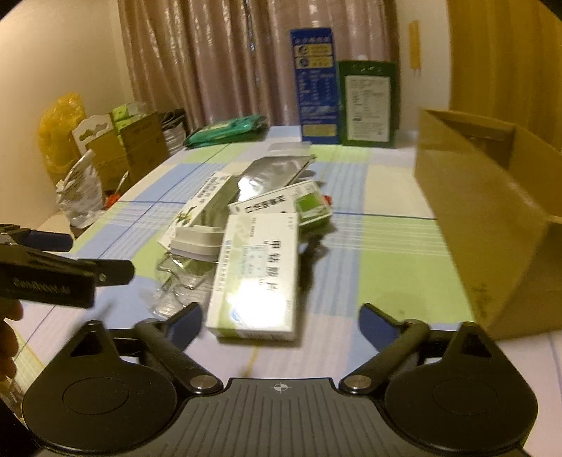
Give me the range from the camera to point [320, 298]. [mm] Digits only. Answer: 244
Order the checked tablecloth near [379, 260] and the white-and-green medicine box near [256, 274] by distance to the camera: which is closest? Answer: white-and-green medicine box
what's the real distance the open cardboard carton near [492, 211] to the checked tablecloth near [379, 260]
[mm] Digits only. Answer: 137
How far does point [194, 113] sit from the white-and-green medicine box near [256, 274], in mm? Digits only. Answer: 1647
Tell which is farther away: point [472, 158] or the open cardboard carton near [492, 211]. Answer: point [472, 158]
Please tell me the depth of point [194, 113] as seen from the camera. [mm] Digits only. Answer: 1510
